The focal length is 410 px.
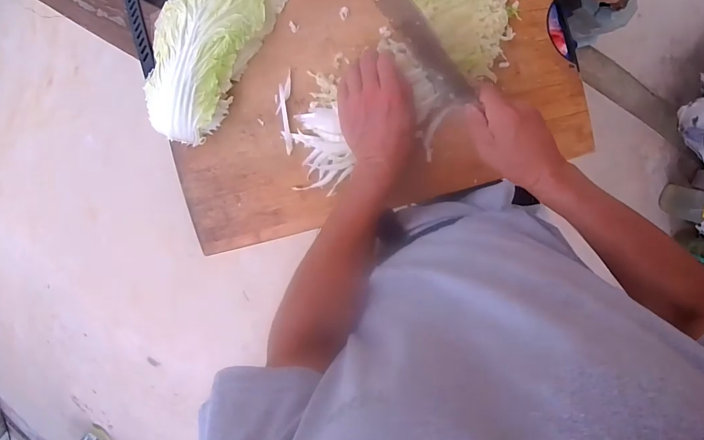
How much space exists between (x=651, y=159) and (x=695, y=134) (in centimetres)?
37.7

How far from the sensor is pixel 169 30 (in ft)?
1.566

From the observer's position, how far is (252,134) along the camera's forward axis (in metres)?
0.539

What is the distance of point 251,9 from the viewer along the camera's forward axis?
0.478 meters

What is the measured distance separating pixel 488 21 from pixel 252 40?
1.013ft

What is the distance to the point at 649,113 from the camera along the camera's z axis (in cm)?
135.5

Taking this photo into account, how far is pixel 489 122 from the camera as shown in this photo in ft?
1.272

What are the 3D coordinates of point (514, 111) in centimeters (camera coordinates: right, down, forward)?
(15.6, -10.5, 36.7)

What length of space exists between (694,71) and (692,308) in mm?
1764

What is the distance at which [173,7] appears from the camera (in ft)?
1.587

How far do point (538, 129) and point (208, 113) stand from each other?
1.312ft

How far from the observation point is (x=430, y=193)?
52.6cm

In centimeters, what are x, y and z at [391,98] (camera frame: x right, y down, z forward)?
(4.3, -13.7, 45.4)

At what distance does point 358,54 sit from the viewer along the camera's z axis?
50.3cm

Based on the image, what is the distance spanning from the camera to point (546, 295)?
0.276 m

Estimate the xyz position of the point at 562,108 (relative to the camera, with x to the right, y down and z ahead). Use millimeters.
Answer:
(285, -151, 494)

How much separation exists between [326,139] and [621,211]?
1.151 feet
